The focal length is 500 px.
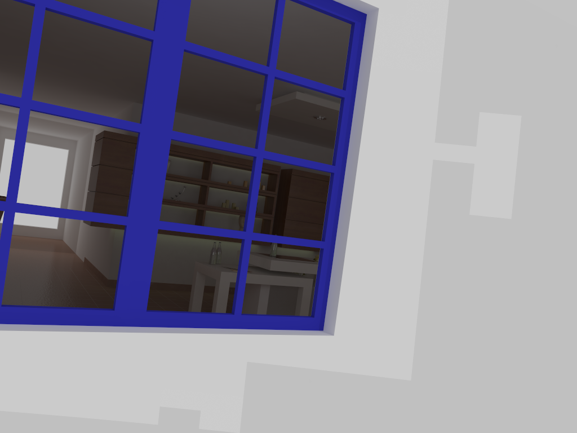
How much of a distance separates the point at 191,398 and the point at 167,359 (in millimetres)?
181

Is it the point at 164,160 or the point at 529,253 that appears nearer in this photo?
the point at 164,160

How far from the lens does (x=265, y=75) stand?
2039 mm

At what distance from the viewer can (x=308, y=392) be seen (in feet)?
6.89

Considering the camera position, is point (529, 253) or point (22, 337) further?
point (529, 253)

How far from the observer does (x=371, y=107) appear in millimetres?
2180

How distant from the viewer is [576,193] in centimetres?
294

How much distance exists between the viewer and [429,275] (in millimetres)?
2402

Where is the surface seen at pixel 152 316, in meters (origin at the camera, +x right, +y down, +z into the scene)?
(-0.50, 0.37, 1.85)

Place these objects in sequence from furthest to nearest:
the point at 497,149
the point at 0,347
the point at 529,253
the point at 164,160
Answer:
the point at 529,253, the point at 497,149, the point at 164,160, the point at 0,347

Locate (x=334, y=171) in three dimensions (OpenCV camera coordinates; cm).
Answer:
(20, -20, 220)

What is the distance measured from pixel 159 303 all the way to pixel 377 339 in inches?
168

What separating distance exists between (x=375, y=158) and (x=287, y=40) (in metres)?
1.84

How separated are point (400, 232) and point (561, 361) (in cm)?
150

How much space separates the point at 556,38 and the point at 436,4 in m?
0.91

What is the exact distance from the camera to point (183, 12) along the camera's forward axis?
6.05 feet

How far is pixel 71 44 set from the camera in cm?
453

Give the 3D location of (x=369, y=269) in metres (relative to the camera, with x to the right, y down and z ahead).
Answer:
(0.36, 0.24, 2.22)

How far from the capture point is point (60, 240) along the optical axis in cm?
1224

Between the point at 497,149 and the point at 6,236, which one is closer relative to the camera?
the point at 6,236

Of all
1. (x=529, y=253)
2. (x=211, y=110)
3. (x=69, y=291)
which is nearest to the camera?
(x=529, y=253)

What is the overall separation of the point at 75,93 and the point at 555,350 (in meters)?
6.27

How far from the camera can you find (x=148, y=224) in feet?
5.98
